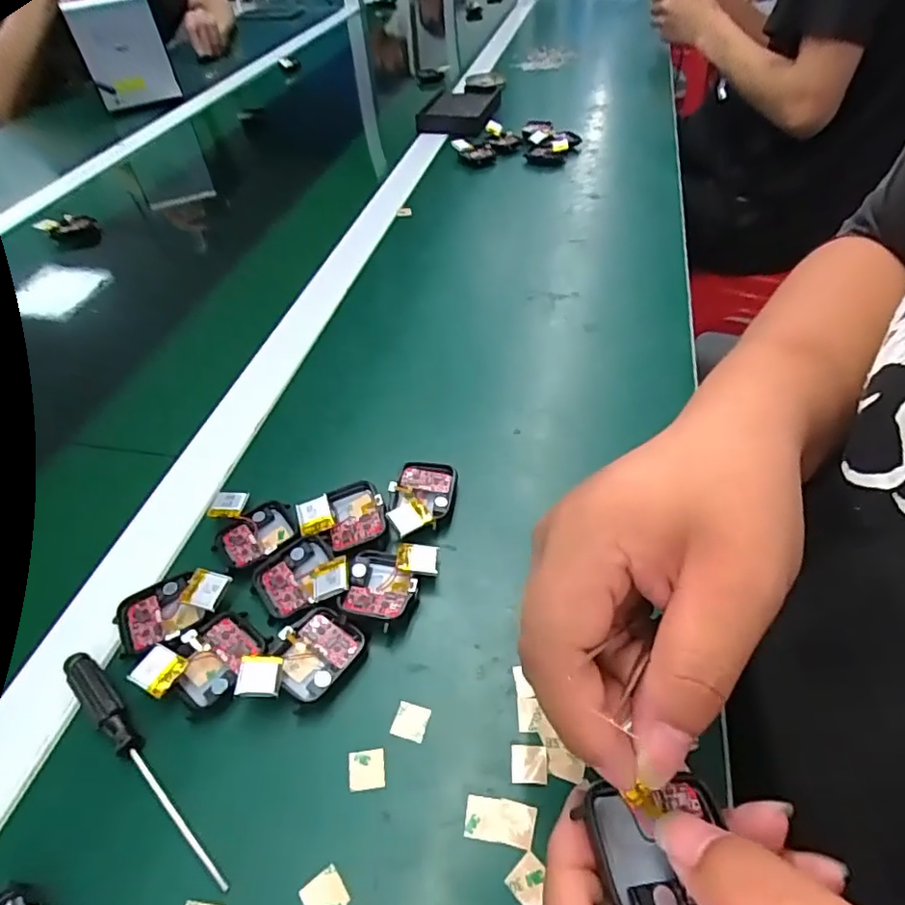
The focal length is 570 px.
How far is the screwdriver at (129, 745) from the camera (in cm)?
25.4
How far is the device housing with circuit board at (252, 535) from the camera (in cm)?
33.0
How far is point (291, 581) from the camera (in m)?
0.30
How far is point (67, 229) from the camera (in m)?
0.65
